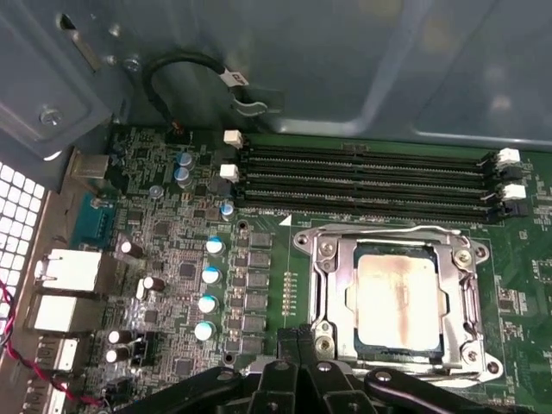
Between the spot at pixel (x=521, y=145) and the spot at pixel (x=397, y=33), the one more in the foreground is the spot at pixel (x=397, y=33).
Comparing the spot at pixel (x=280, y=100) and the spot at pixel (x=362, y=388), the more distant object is the spot at pixel (x=280, y=100).
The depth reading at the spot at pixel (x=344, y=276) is 169 mm.
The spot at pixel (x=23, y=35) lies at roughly 103 mm from the camera.
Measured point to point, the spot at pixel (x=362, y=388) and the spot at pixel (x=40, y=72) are 148 mm apart.
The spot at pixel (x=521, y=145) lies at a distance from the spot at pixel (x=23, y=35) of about 238 mm.
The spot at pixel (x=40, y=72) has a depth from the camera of 114 mm.
